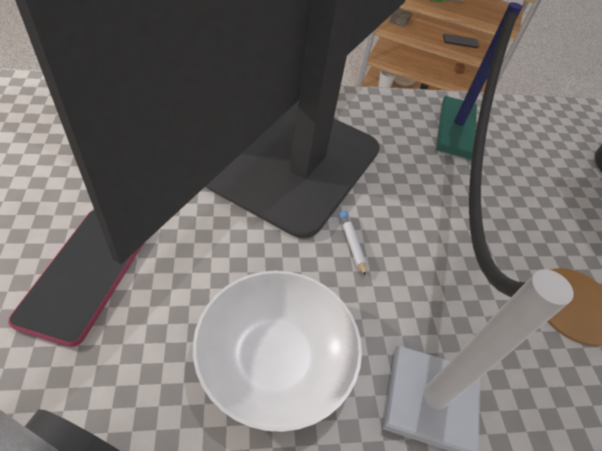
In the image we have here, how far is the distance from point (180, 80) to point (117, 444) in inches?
11.89

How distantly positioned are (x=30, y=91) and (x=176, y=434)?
533 millimetres

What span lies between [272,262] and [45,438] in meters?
0.29

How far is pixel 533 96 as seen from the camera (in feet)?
2.58

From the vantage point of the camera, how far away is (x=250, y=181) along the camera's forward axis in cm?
57.2

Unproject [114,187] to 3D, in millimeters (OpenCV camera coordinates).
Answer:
(-125, -25, 302)

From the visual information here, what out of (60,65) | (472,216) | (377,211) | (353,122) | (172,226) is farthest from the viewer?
(353,122)

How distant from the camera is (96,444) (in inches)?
9.76

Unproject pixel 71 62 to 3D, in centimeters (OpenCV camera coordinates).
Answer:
(-11.5, -8.2, 22.7)

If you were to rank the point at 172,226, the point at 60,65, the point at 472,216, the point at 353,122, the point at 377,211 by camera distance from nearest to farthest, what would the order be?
1. the point at 60,65
2. the point at 472,216
3. the point at 172,226
4. the point at 377,211
5. the point at 353,122

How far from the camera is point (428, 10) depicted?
168.8 cm

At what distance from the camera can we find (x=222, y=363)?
423 mm

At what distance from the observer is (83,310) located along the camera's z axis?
442mm

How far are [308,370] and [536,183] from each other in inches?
17.38

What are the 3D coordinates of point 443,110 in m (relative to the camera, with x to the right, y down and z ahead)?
(0.224, -0.181, 0.708)

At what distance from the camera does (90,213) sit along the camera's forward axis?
20.27 inches

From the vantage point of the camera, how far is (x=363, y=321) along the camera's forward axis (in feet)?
1.57

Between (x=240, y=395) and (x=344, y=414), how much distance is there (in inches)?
3.84

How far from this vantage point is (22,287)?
45.9 cm

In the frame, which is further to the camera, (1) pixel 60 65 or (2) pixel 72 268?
(2) pixel 72 268

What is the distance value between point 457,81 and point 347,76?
1.632 feet

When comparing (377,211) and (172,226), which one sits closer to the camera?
(172,226)
